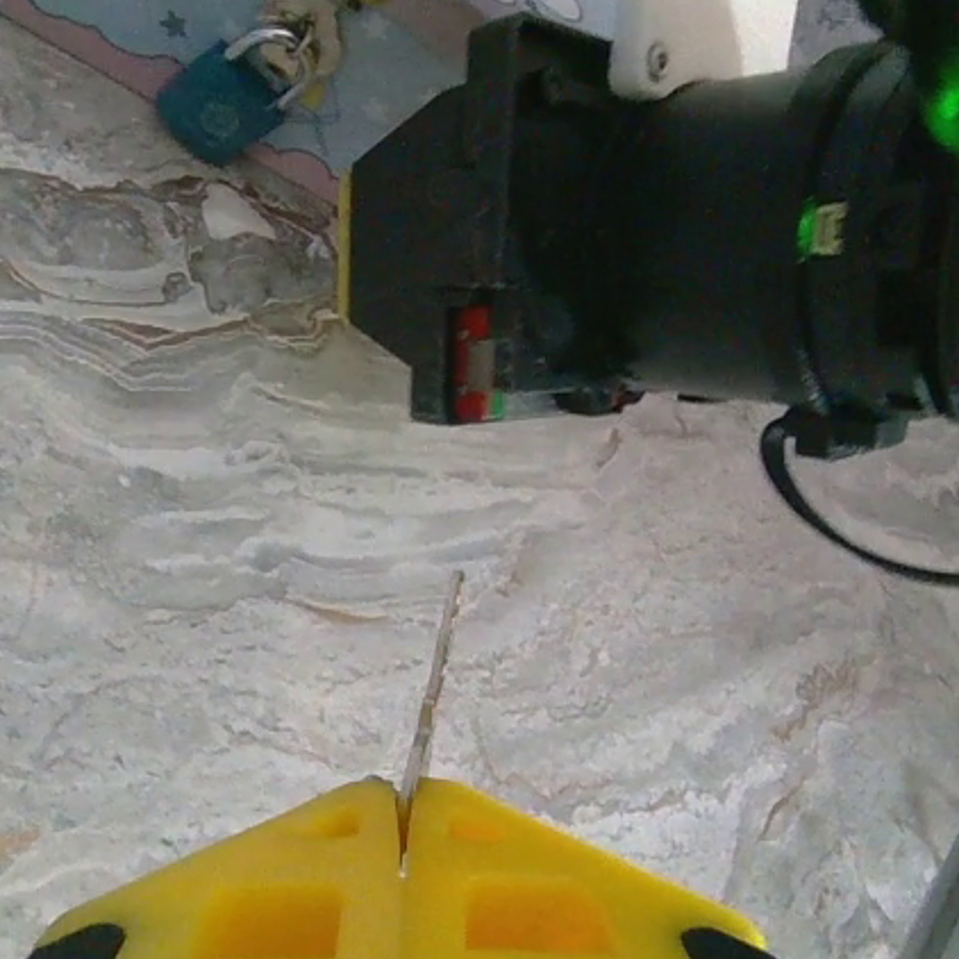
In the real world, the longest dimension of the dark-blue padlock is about 1.7 inches.
